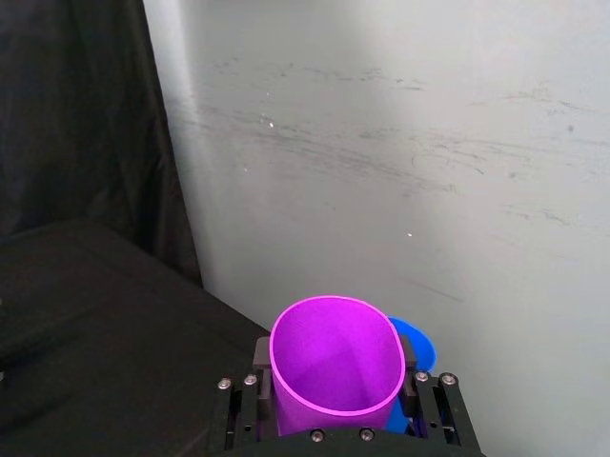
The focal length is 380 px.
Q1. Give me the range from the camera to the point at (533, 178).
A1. About 49.5 centimeters.

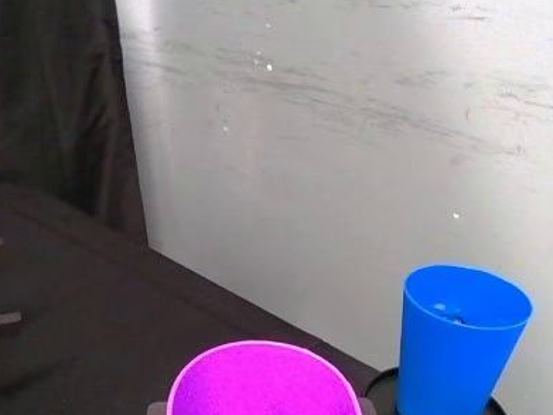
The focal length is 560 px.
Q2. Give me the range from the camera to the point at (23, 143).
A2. About 85.9 centimeters.

